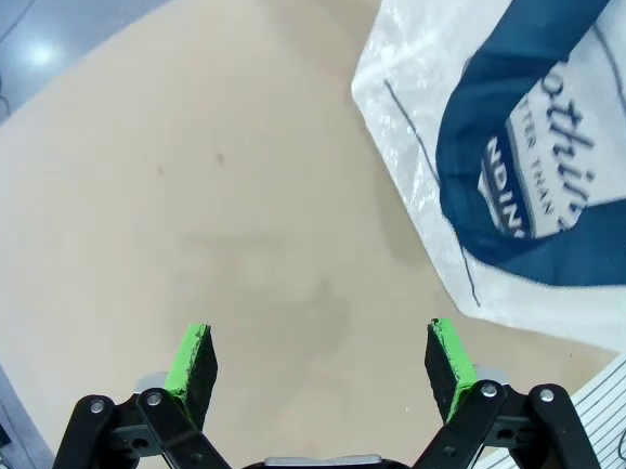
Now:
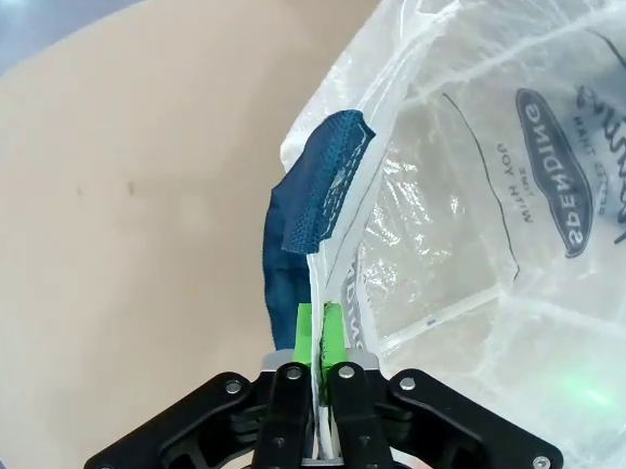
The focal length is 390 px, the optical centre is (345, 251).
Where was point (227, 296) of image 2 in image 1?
[326, 256]
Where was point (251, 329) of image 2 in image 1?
[355, 289]
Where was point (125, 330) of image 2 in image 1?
[216, 310]
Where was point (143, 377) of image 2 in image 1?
[240, 360]
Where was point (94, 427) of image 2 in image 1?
hidden
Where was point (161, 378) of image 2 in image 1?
[261, 358]
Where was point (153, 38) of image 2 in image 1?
[210, 21]
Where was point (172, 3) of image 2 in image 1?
out of view
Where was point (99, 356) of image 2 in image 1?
hidden
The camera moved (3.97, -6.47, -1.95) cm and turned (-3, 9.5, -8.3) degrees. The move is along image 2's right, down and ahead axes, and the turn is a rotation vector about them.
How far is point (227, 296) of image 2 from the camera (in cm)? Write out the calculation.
In image 1: (326, 256)
Lens distortion: small
Corrected for the turn = (326, 256) rotated by (3, -9.5, 8.3) degrees = (261, 228)
Disparity in y = 228 - 296 = -68 px
Pixels from centre = 228 - 251 = -23 px
Depth = (focal length * move down - pixels from centre * move ahead) / disparity = (390 * (-6.47) - (-23) * (-1.95)) / (-68) = (-2523.3 - 44.85) / (-68) = -2568.15 / (-68) = 37.8 cm
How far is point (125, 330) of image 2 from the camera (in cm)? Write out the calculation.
In image 1: (216, 310)
Lens distortion: too large to triangulate
Depth ~ 34.8 cm
